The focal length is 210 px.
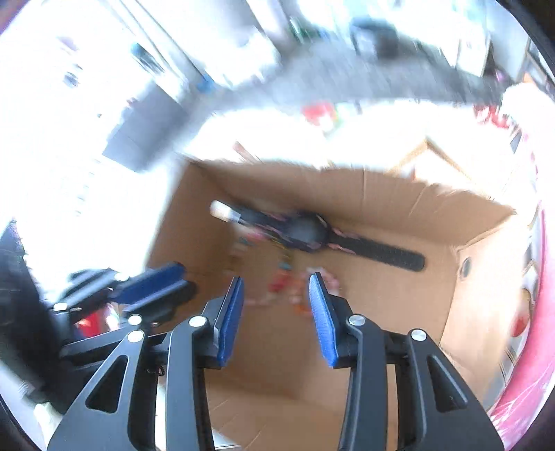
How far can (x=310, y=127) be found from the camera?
0.25 m

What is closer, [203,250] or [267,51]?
[203,250]

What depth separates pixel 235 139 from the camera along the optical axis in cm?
31.1

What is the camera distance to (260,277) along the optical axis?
0.25 meters

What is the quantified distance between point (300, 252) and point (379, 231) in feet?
0.30

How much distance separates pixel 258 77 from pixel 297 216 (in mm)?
1284

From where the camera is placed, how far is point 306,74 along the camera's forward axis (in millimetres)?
976

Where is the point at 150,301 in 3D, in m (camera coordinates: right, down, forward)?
(-0.057, 0.034, 0.082)

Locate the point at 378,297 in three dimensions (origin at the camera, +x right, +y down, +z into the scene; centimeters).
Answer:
(10.5, 7.0, 19.0)

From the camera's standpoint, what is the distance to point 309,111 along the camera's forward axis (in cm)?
27.2

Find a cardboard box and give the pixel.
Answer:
[398, 194]

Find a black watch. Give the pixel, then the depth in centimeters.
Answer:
(308,230), 21.5 centimeters

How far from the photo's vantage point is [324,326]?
79mm

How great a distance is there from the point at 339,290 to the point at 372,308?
0.135 feet

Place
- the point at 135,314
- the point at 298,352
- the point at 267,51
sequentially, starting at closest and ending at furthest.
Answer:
the point at 135,314, the point at 298,352, the point at 267,51

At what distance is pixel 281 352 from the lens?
0.21m

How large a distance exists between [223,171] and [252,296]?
0.480 ft

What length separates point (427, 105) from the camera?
0.649 feet

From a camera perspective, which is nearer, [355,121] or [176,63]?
[355,121]
